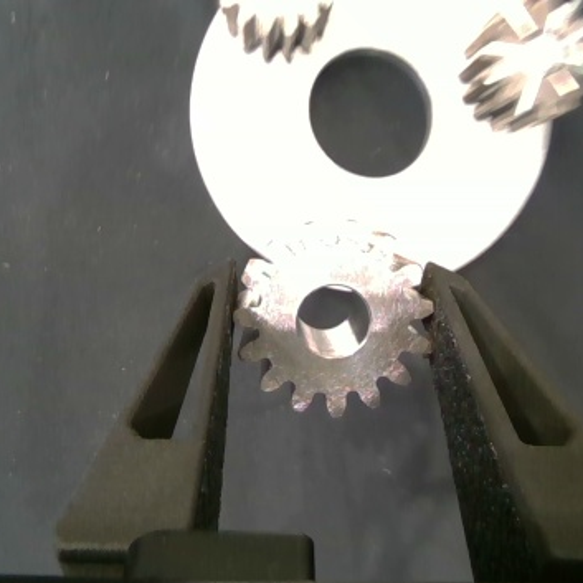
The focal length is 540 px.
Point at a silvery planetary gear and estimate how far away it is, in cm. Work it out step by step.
Pixel: (332, 360)
Edge pixels: (327, 401), (339, 236)
Size in the image = sqrt((339 - 327)**2 + (401 - 236)**2) = 165 px
Physical size ~ 3.6 cm
Distance from the camera = focal length * physical size / size in the image = 540 * 3.6 / 165 = 11.8 cm
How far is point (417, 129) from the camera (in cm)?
21.6
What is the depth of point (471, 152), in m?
0.211
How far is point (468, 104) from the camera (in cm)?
20.6
